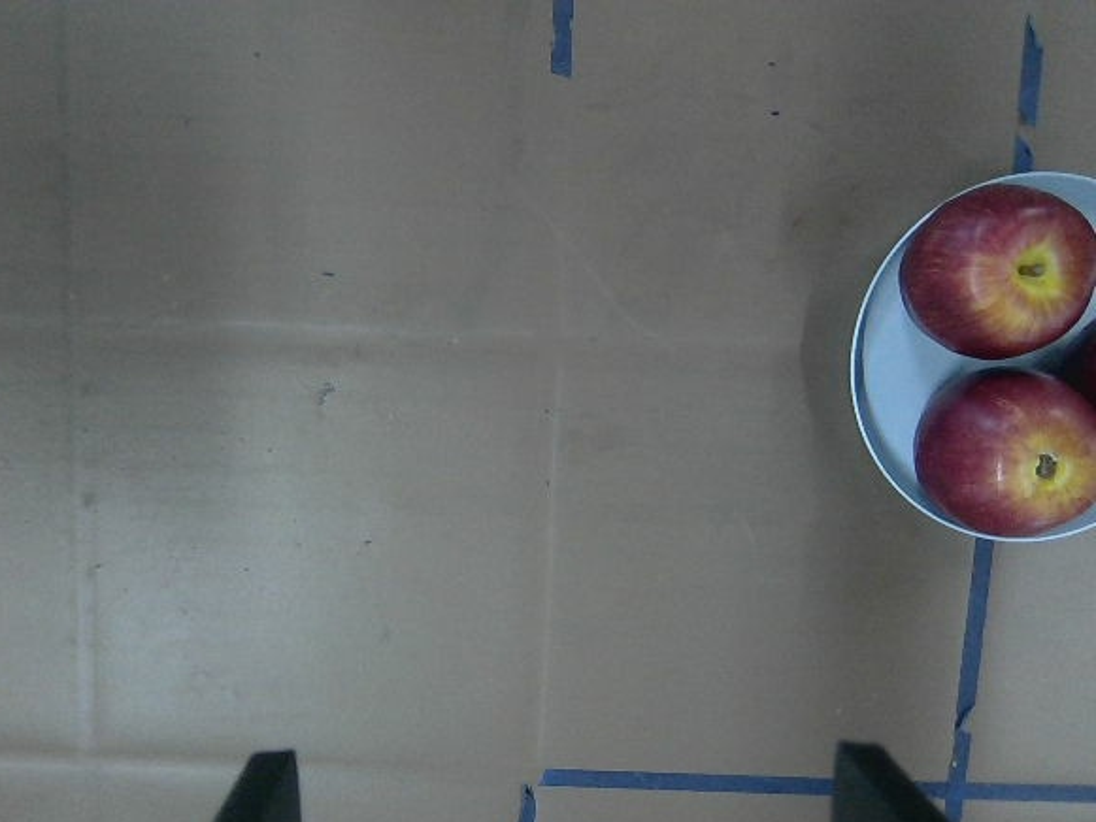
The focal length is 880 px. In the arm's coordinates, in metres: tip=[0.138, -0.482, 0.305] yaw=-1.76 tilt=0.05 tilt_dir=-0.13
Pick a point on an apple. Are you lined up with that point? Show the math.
Apple: pixel (996, 272)
Going straight down, the gripper lands at: (523, 527)
Error right in the image ≈ 0.207 m
Error up in the image ≈ 0.118 m
Image right, in the arm's axes = (cos(yaw), sin(yaw)) = (cos(-1.76), sin(-1.76)) = (-0.188, -0.982)
Image up, in the arm's axes = (-sin(yaw), cos(yaw)) = (0.982, -0.188)
Move = error right × image right + error up × image up = 0.207 × (-0.188, -0.982) + 0.118 × (0.982, -0.188) = (0.077, -0.225) m
New position = tip + move = (0.138, -0.482) + (0.077, -0.225) = (0.215, -0.707) m
Length of the move = √(0.077² + (-0.225)²) = 0.238 m
Lined up (within 0.02 m)? 0.238 ≥ 0.02, so no
